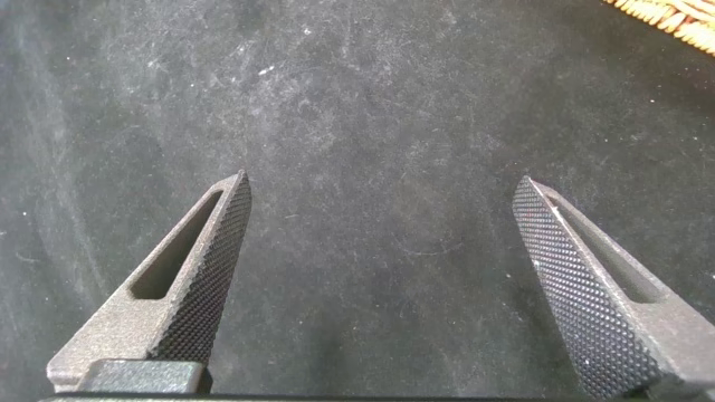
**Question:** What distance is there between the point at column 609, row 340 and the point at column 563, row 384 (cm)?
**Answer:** 8.8 cm

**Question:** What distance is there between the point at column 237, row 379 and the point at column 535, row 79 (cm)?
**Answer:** 22.6 cm

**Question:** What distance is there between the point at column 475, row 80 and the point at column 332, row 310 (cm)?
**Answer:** 14.4 cm

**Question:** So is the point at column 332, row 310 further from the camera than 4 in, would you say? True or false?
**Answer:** True

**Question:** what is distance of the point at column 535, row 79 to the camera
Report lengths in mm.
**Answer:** 182 mm

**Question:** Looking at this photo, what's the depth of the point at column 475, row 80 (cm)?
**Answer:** 19.3 cm

